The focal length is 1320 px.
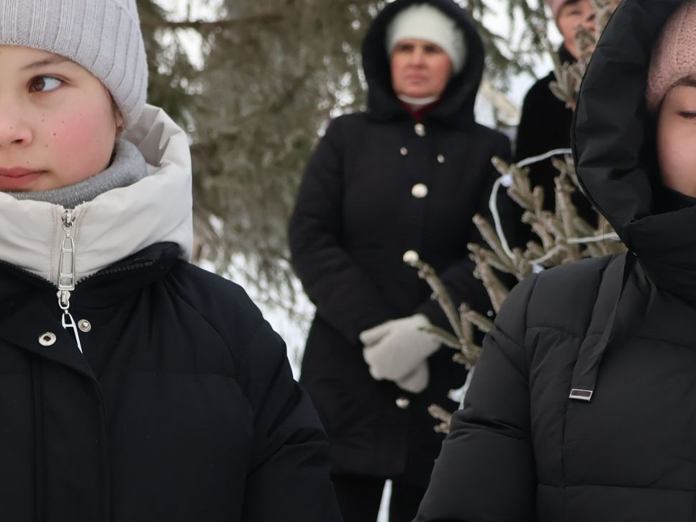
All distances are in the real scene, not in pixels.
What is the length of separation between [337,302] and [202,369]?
2.41 meters

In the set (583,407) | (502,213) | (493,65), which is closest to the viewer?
(583,407)

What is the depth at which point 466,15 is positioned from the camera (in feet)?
15.2

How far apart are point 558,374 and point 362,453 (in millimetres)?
2486

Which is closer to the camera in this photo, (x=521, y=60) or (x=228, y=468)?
(x=228, y=468)

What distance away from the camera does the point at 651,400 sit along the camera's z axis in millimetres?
1827

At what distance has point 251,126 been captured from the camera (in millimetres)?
6774

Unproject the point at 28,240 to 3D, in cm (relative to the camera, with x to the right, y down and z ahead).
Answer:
(-45, -3, 186)

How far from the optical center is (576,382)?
6.13 feet

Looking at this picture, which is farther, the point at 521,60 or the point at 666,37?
the point at 521,60

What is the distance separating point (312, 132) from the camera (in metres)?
6.86

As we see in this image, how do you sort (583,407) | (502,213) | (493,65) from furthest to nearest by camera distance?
(493,65) → (502,213) → (583,407)

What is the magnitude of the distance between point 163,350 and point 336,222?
2.66 metres

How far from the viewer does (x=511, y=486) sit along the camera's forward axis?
1875 mm

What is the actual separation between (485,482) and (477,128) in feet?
9.21

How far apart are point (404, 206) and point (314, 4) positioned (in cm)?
250

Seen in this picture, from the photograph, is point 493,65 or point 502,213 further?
point 493,65

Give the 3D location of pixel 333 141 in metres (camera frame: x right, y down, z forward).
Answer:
(-0.05, -0.42, 4.60)

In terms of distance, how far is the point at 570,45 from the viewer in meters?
4.33

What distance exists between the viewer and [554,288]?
6.62 feet

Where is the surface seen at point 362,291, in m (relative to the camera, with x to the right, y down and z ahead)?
(0.05, 0.10, 4.32)

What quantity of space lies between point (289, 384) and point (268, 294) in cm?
583

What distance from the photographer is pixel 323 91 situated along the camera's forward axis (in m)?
6.87
